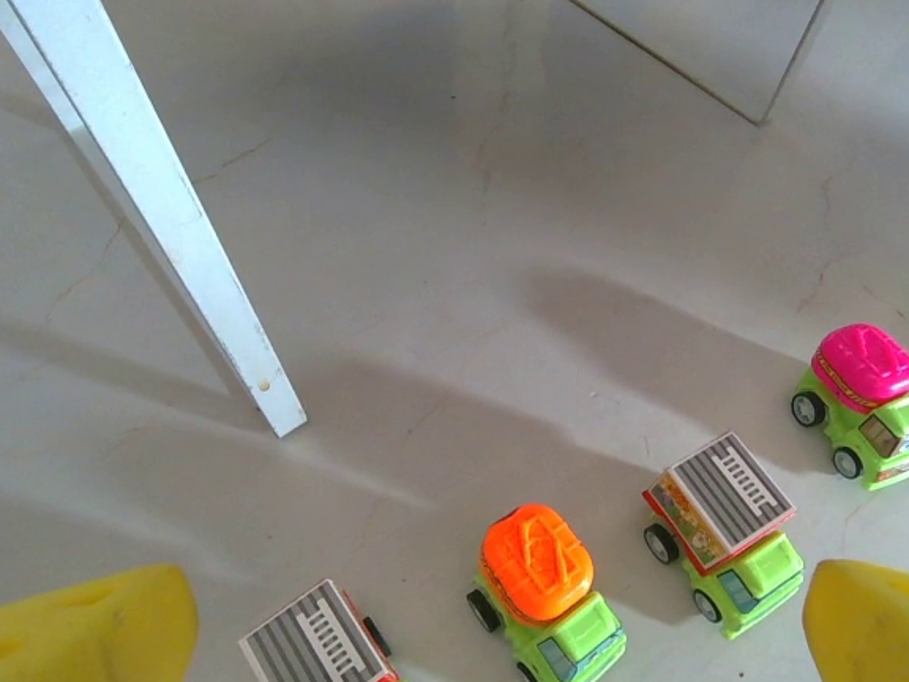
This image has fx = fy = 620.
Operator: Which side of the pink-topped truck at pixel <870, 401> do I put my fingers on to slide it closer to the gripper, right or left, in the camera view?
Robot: right
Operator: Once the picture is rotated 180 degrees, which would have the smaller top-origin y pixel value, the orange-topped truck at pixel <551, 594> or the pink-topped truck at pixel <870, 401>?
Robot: the orange-topped truck
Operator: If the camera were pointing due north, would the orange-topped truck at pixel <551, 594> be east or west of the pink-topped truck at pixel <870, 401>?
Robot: west
